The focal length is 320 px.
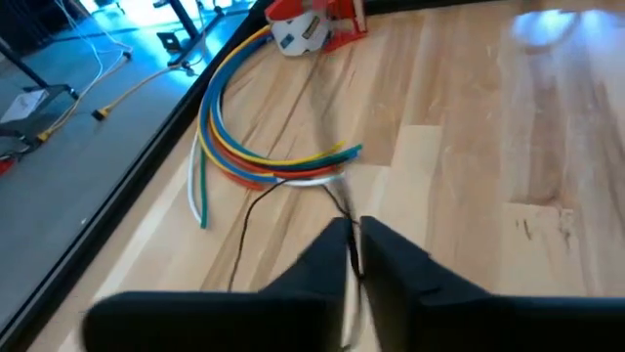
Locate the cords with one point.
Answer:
(354, 252)

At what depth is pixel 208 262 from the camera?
277 mm

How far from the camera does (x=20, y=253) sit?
1.656 m

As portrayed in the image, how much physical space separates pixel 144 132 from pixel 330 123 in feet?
6.850

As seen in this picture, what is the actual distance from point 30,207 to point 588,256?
2556mm

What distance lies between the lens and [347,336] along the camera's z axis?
0.689 ft

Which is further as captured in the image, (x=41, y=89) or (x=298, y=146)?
(x=41, y=89)

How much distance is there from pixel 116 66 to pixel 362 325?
136.78 inches

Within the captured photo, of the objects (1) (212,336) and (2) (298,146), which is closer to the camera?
(1) (212,336)

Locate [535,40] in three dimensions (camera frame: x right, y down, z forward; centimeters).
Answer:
(23.3, -14.6, 33.1)

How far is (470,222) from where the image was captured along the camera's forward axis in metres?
0.233

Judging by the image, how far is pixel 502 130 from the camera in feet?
0.901

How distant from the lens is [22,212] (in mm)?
1881

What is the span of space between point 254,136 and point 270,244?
146 millimetres

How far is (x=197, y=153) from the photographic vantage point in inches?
14.55

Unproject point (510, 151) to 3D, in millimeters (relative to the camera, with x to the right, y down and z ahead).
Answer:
(161, -23, 259)

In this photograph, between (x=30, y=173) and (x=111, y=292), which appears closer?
(x=111, y=292)

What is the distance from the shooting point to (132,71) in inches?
107.44
